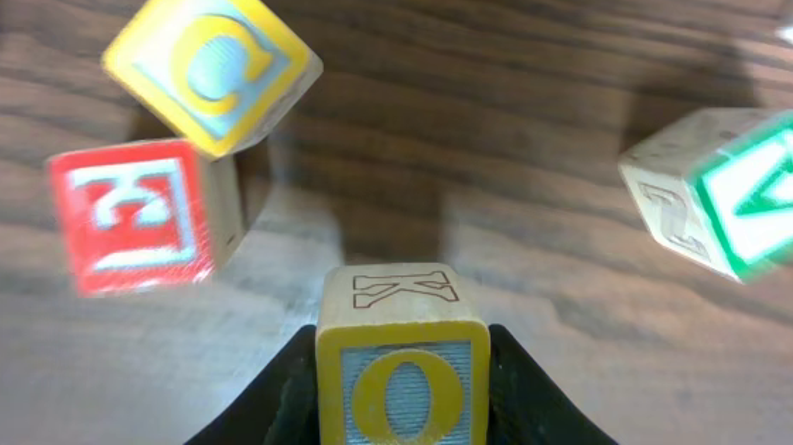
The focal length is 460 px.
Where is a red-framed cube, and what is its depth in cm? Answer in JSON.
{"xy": [147, 204], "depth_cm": 9.4}
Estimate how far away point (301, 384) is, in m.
0.08
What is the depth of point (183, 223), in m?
0.10
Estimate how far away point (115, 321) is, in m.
0.13
